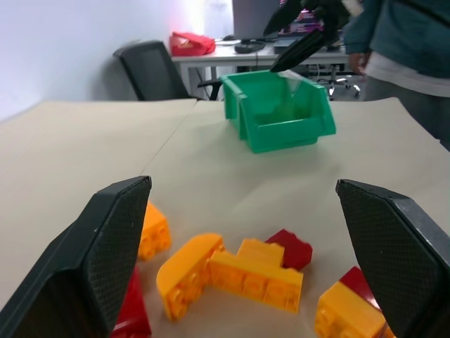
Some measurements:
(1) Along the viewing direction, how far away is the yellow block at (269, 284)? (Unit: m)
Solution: 0.195 m
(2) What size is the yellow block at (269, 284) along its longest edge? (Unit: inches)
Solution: 2.6 in
